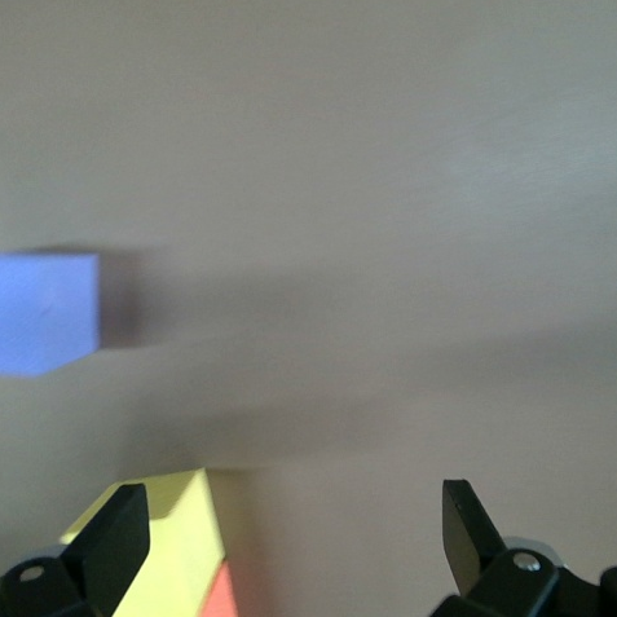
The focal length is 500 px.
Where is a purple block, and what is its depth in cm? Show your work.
Location: (3, 313)
Edge pixels: (8, 254), (8, 374)
Span in the image = 374 − 254 = 120 px
Actual span ≈ 6.1 cm
Distance from the camera = focal length × actual span / span in the image = 500 × 6.1 / 120 = 25.4 cm
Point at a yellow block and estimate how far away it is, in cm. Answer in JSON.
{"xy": [175, 578], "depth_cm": 26.2}
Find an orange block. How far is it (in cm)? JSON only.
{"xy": [217, 598], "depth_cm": 31.0}
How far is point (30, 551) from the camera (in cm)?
33.2
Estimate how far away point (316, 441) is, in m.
0.313
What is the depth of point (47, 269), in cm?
25.8
